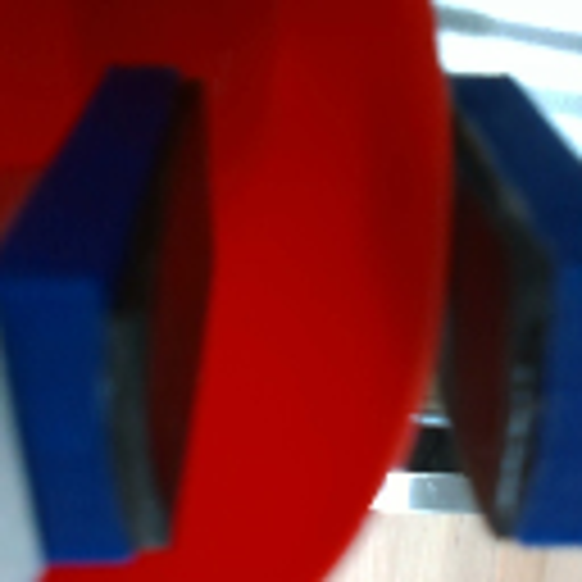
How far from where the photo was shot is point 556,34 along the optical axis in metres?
0.23

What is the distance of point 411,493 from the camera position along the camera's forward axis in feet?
1.04

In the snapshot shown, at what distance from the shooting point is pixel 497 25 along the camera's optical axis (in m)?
0.23

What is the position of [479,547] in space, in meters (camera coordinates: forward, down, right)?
(0.335, 0.114, 0.111)

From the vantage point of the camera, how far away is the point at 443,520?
0.33 metres

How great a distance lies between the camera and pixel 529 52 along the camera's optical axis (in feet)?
0.77

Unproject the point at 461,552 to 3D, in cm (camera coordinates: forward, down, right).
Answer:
(33.5, 11.6, 10.0)

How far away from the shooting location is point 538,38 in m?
0.23

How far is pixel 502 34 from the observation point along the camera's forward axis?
0.23 meters

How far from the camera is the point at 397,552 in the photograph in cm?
33.2

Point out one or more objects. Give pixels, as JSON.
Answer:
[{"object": "red cup", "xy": [297, 206]}]
